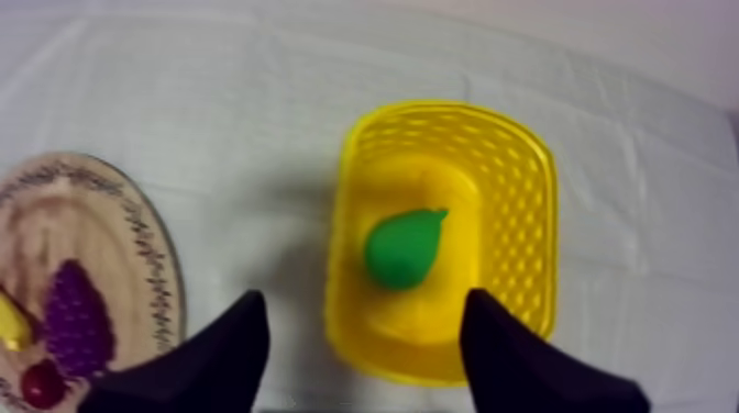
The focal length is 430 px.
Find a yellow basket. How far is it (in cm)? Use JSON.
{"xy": [440, 154], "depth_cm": 43.2}
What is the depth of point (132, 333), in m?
0.355
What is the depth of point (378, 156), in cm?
41.7
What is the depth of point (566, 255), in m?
0.453
